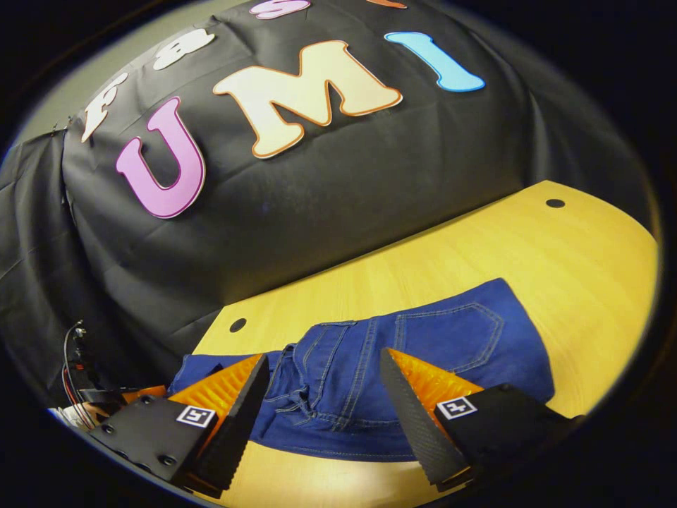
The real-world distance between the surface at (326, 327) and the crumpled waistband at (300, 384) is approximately 10.6 centimeters.
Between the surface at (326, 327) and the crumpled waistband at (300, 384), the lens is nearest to the crumpled waistband at (300, 384).
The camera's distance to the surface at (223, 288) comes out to 60.4 centimeters.
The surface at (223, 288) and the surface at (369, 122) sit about 63.3 centimeters from each other.
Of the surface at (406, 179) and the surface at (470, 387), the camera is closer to the surface at (470, 387).
